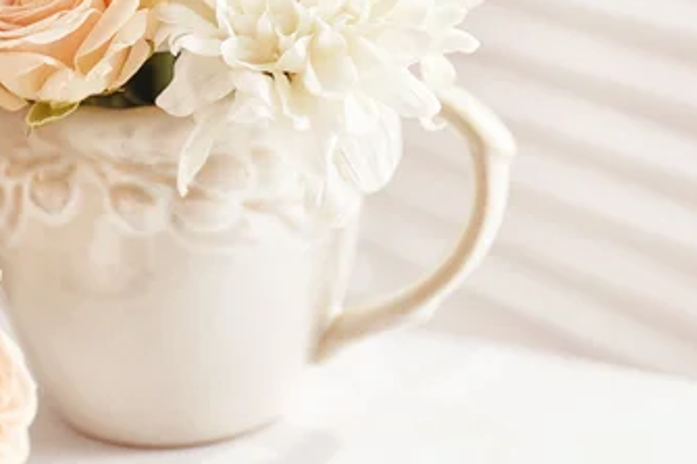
1. What does the pitcher handle measure lengthwise?
Around 7.7 cm
